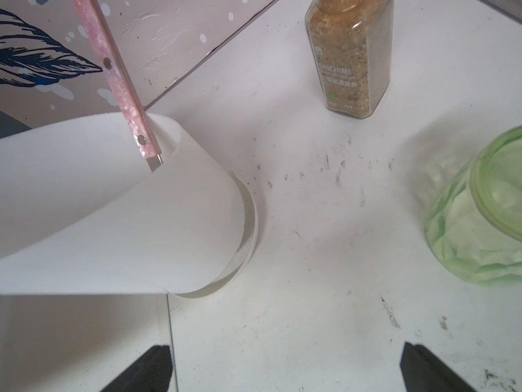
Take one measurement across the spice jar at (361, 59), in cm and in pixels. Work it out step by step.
Real size: about 6.6 cm
Opposite edges: (314, 59), (391, 59)
Apparent size = 391 - 314 = 77 px
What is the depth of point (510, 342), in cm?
15.3
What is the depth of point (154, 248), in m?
0.125
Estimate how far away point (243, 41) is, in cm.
33.3
